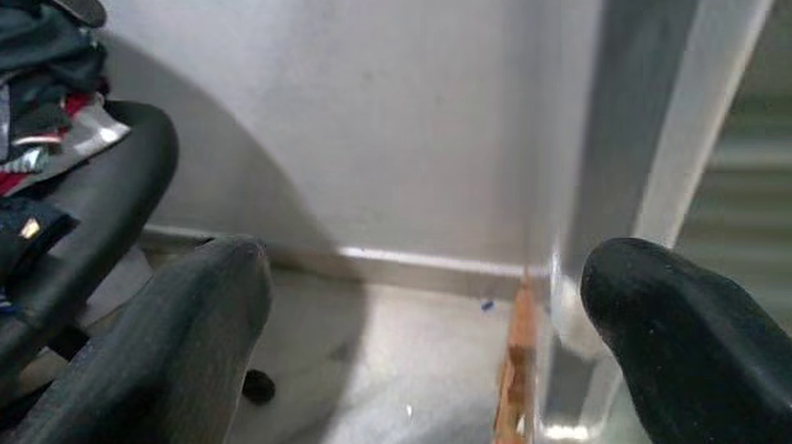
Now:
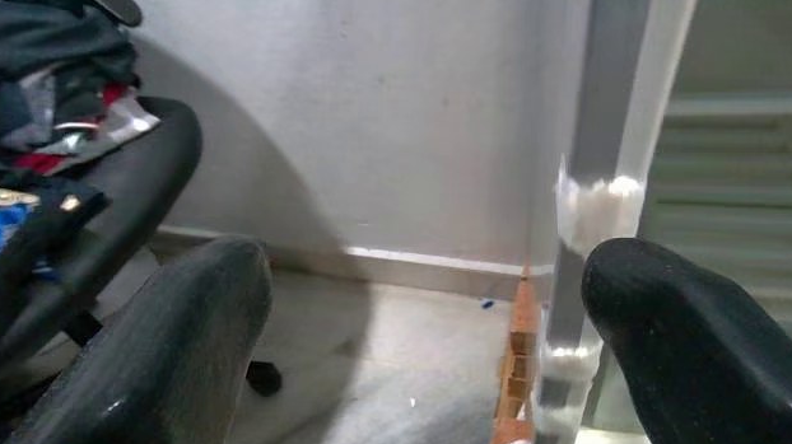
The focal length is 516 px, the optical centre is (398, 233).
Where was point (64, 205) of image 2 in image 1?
[24, 230]
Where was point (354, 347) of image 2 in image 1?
[349, 352]
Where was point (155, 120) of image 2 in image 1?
[125, 129]
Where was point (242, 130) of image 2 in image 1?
[224, 130]
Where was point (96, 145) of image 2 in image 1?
[60, 160]
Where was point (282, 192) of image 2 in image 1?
[269, 193]
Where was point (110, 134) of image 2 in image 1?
[75, 146]
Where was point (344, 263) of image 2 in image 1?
[337, 264]
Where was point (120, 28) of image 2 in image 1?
[81, 30]
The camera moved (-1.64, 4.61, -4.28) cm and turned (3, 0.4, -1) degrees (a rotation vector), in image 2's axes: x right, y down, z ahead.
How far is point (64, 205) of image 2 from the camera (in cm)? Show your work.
Same point in image 1: (24, 230)
Lens distortion: small
With the camera's turn undone = (24, 230) rotated by (-3, -0.4, 1) degrees = (18, 250)
Parallax in x = 18 - 64 = -46 px
Pixels from centre = 18 - 398 = -380 px
Depth = (focal length · move right - pixels from centre · move ahead) / parallax = (516 · (-1.64) - (-380) · (-4.28)) / (-46) = (-846.24 - 1626.4) / (-46) = -2472.64 / (-46) = 53.8 cm
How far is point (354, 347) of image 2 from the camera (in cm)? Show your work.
Same point in image 1: (349, 352)
Lens distortion: small
With the camera's turn undone = (349, 352) rotated by (-3, -0.4, 1) degrees = (342, 380)
Parallax in y = 380 - 347 = 33 px
Pixels from centre = 380 - 233 = 147 px
Depth = (focal length · move down - pixels from centre · move ahead) / parallax = (516 · 4.61 - 147 · (-4.28)) / 33 = (2378.76 - (-629.16)) / 33 = 3007.92 / 33 = 91.1 cm
